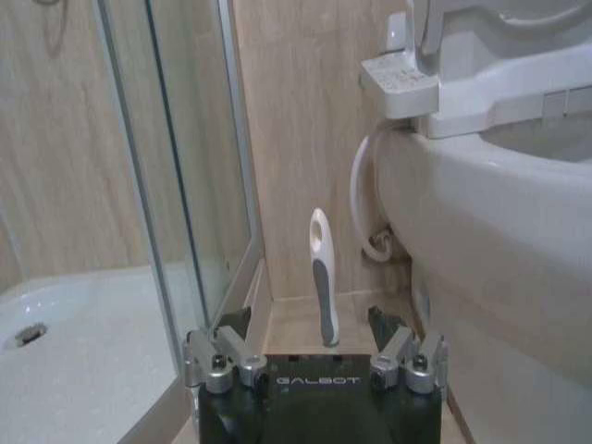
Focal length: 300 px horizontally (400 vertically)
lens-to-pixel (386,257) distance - 81.7 cm
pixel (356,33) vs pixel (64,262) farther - Pixel (64,262)
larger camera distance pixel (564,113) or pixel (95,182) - Pixel (95,182)
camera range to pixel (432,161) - 46.9 cm
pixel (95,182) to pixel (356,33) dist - 81.6 cm
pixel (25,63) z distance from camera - 86.4 cm
